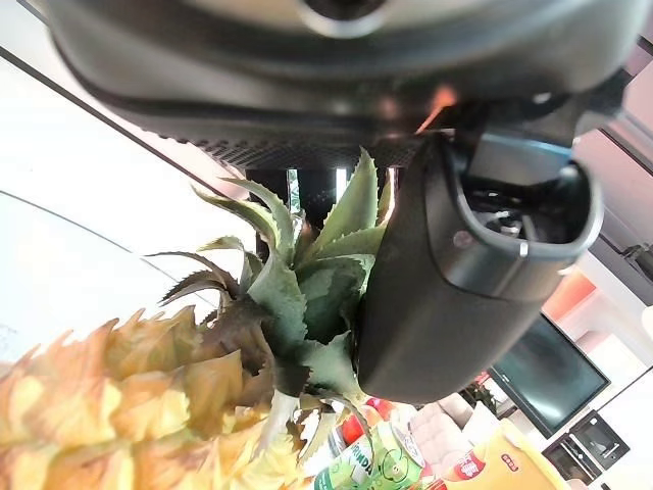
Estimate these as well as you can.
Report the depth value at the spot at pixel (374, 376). 3.2 inches
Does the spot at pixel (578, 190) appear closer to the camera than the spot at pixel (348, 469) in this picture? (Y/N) Y
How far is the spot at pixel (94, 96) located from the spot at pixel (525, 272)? 3.0 inches
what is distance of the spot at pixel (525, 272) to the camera 1.9 inches
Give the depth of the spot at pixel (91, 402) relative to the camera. 2.8 inches
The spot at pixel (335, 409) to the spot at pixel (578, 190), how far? 3.6 inches
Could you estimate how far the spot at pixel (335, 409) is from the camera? 4.2 inches
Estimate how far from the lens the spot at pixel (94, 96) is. 2.0 inches
